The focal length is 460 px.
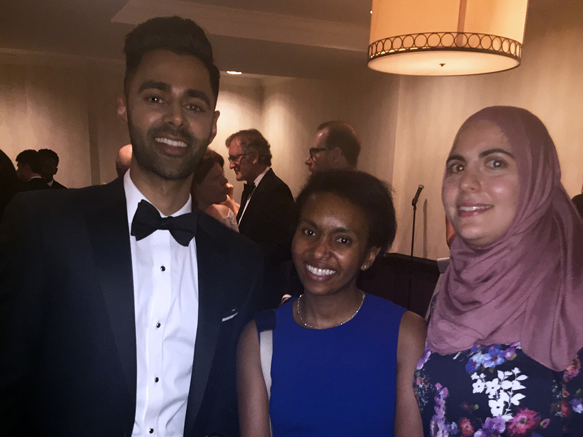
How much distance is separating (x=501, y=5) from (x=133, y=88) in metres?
1.61

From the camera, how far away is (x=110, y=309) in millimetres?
1185

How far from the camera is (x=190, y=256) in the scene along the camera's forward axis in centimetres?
141

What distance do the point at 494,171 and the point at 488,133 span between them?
11 cm

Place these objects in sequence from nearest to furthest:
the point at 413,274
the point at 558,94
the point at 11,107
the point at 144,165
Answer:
1. the point at 144,165
2. the point at 558,94
3. the point at 413,274
4. the point at 11,107

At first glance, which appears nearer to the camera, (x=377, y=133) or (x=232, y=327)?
(x=232, y=327)

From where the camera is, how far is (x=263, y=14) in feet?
16.8

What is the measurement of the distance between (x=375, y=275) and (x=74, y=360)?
41.8 inches

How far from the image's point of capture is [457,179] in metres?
1.31

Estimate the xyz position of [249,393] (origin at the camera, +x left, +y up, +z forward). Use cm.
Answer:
(13, -55, 142)

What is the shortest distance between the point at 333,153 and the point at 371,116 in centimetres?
314

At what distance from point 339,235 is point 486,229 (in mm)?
443

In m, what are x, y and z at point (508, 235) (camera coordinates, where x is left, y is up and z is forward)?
(-0.59, -0.05, 1.25)

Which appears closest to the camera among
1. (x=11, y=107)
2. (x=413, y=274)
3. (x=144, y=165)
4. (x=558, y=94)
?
(x=144, y=165)

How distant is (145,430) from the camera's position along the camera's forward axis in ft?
4.04

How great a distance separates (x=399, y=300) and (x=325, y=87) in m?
3.59

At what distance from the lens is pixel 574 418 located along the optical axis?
109 centimetres

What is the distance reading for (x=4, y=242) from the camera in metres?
1.17

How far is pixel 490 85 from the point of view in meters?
4.63

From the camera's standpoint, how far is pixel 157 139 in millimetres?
1293

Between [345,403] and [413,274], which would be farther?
[413,274]

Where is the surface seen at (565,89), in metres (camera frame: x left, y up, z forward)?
(-2.37, 1.12, 3.94)

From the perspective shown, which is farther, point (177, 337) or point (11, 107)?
point (11, 107)
